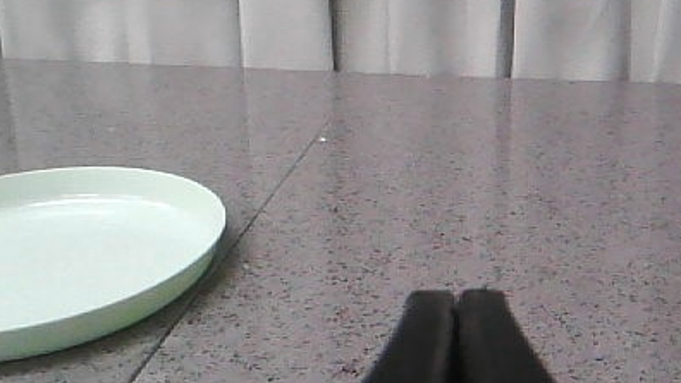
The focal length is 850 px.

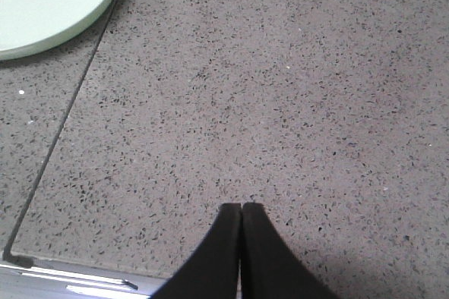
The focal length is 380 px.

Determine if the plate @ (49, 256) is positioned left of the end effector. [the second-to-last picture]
yes

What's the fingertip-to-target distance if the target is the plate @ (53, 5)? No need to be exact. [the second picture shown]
11 inches

